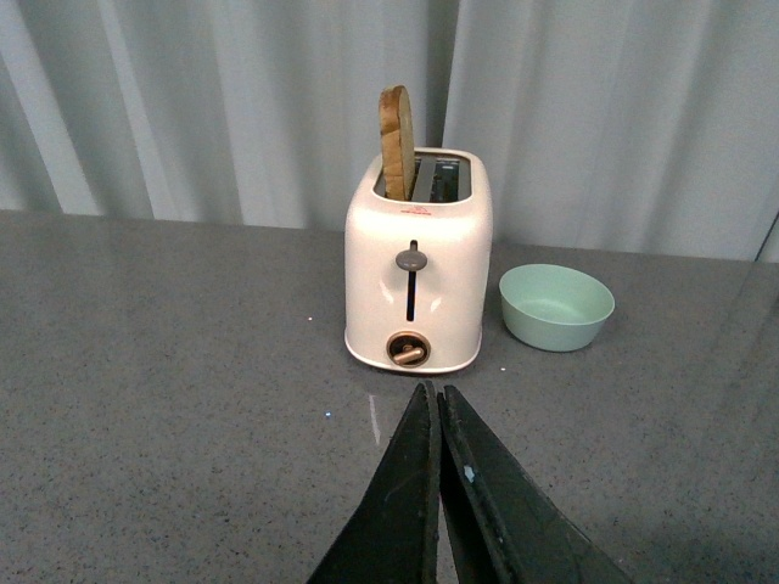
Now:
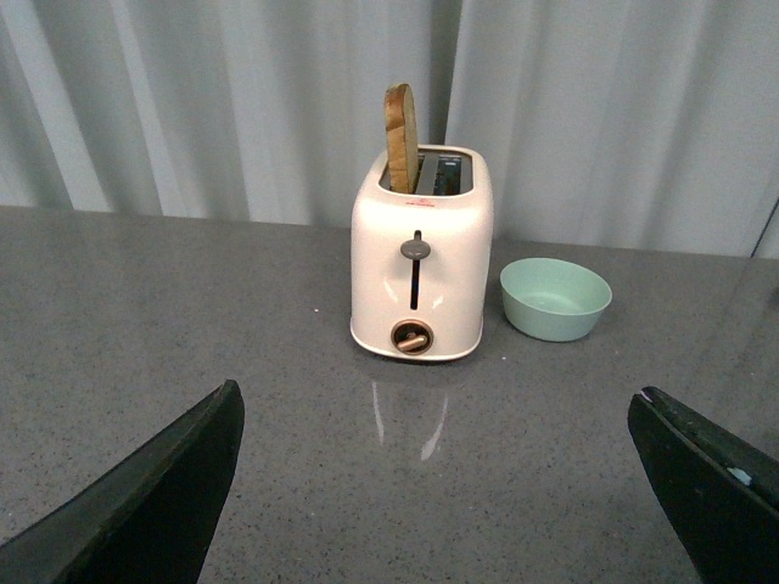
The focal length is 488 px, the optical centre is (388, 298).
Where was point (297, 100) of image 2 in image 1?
[290, 101]
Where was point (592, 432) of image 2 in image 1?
[595, 448]
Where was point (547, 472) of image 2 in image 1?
[548, 492]
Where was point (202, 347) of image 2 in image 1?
[192, 358]
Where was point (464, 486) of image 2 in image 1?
hidden
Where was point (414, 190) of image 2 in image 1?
[410, 196]
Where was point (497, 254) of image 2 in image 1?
[496, 259]
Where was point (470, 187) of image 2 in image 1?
[468, 193]
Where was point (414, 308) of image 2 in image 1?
[410, 320]
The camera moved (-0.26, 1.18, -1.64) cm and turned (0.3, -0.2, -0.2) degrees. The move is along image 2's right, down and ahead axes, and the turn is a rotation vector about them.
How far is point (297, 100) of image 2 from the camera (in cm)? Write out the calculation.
Same point in image 1: (290, 101)
Lens distortion: small
With the camera's turn undone = (290, 101) rotated by (-0.3, 0.2, 0.2) degrees = (293, 104)
Disparity in x = 293 - 297 = -4 px, too small to triangulate
Estimated depth ≈ 67.6 cm
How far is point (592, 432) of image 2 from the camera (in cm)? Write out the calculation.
Same point in image 1: (595, 448)
Lens distortion: small
With the camera's turn undone = (595, 448) rotated by (-0.3, 0.2, 0.2) degrees = (597, 452)
Disparity in y = 452 - 432 = 20 px
Pixels from centre = 452 - 298 = 154 px
Depth = (focal length × move down - pixels from centre × move ahead) / disparity = (488 × 1.18 - 154 × (-1.64)) / 20 = (575.84 - (-252.56)) / 20 = 828.4 / 20 = 41.4 cm
